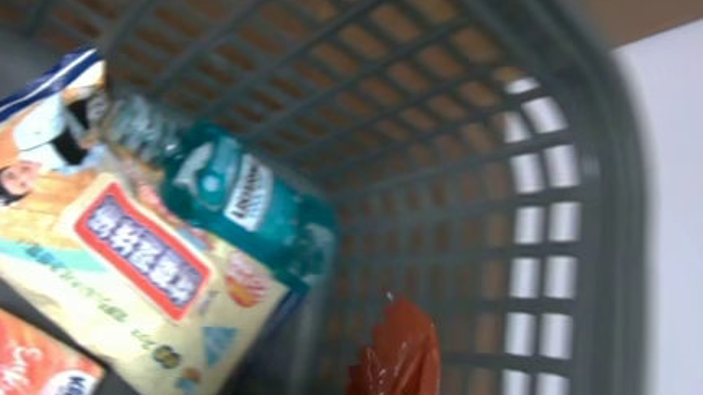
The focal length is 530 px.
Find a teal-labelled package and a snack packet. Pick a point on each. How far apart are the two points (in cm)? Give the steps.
Teal-labelled package: pixel (225, 192), depth ~ 35.1 cm
Snack packet: pixel (0, 379), depth ~ 27.2 cm
Gap across the image ~ 14.3 cm
Depth gap = 35.1 - 27.2 = 7.9 cm
Straight-line distance = sqrt(gap across the image**2 + depth gap**2) = sqrt(14.3**2 + 7.9**2) = 16.3 cm
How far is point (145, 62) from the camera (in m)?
0.31
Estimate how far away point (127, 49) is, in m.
0.30
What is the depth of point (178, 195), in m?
0.34
